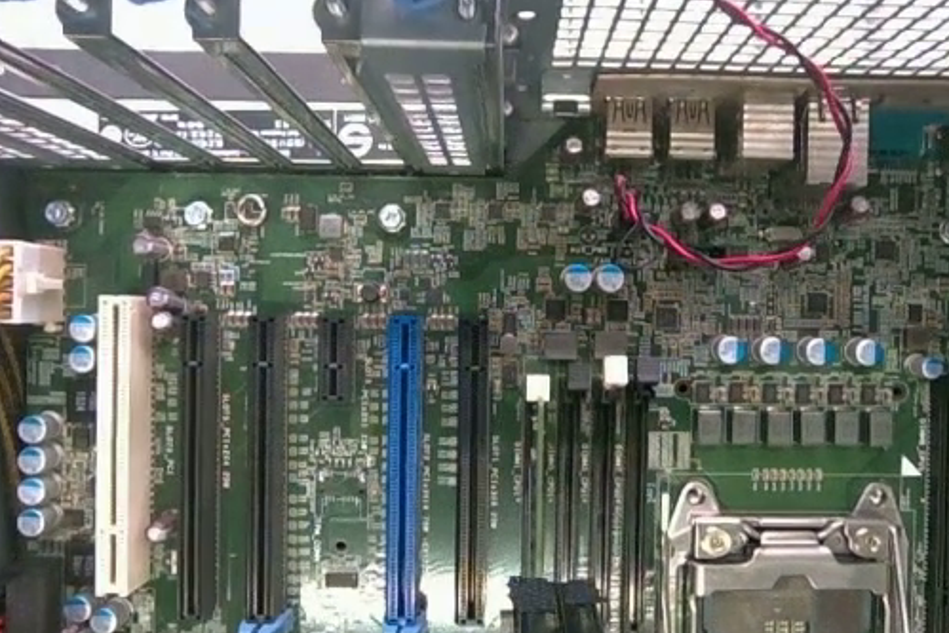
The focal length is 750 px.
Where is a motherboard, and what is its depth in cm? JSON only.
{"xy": [419, 392], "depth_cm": 22.2}
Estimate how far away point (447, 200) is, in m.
0.227
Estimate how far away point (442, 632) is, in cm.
22.7
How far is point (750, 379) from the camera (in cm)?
22.8
